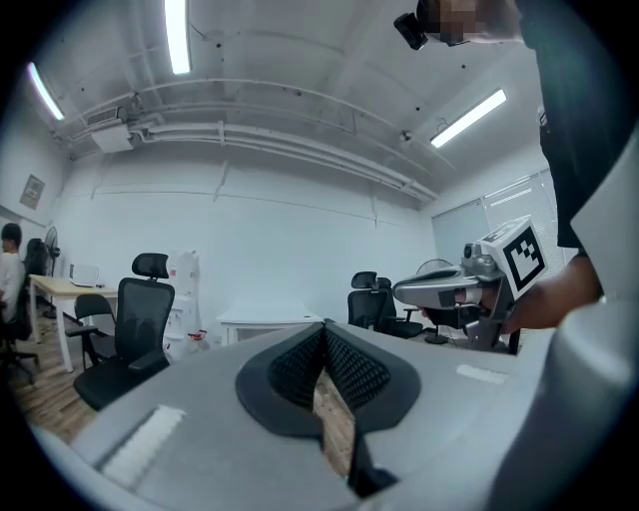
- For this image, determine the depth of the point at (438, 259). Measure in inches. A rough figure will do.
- 86 inches
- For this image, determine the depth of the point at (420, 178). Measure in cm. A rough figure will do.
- 273 centimetres
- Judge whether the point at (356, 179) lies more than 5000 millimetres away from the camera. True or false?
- False
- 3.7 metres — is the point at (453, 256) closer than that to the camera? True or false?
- True
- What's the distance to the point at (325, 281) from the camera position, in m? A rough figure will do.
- 1.88 metres
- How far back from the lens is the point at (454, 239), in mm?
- 2148 millimetres
